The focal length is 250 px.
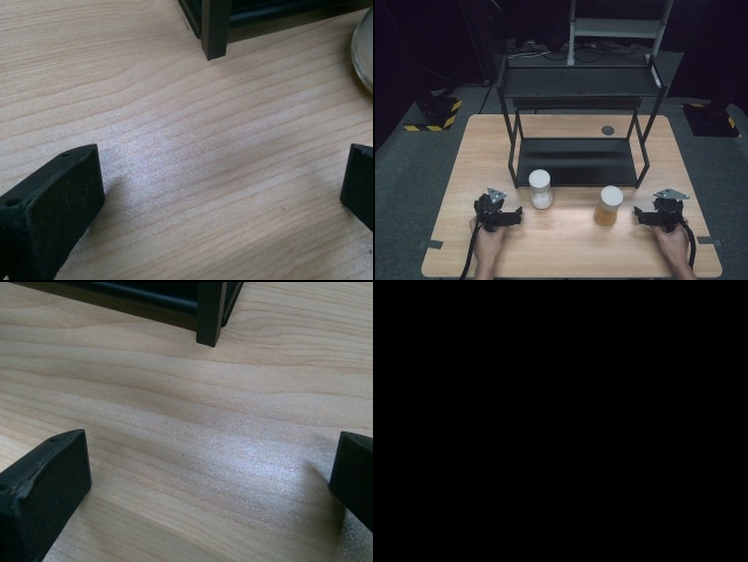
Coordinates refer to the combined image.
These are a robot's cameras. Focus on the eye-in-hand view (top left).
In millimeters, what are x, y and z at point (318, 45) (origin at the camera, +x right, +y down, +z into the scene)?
(89, -64, 166)

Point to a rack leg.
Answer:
(214, 28)

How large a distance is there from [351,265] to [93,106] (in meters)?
0.155

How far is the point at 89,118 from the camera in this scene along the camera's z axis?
145mm

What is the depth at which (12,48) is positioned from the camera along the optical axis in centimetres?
16.7

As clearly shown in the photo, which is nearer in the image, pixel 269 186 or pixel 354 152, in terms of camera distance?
pixel 354 152

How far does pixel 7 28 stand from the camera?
175mm

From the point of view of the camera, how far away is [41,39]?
0.559ft

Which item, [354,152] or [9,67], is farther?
[9,67]

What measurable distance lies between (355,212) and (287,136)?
0.058 meters

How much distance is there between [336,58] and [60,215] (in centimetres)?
17.7

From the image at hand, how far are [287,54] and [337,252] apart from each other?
11.9cm

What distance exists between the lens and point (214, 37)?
0.472 feet

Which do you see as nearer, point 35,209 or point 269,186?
point 35,209

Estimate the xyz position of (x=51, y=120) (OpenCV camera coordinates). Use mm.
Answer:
(-75, -11, 145)

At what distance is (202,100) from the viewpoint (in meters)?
0.150

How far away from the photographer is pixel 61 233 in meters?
0.072

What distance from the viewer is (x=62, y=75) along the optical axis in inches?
6.21
